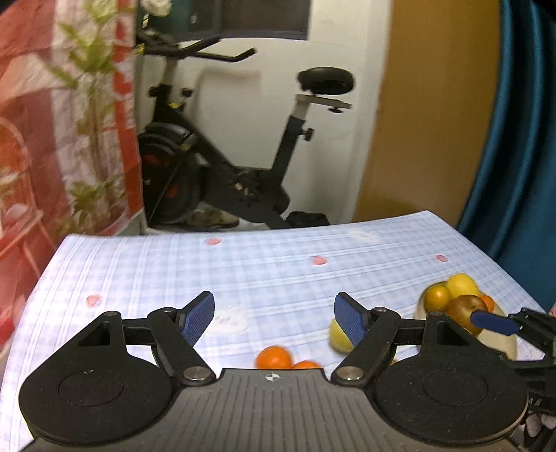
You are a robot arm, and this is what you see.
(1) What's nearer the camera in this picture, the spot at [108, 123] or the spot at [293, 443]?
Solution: The spot at [293, 443]
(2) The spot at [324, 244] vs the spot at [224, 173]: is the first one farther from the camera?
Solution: Nope
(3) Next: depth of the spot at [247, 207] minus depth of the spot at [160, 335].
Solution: 992 millimetres
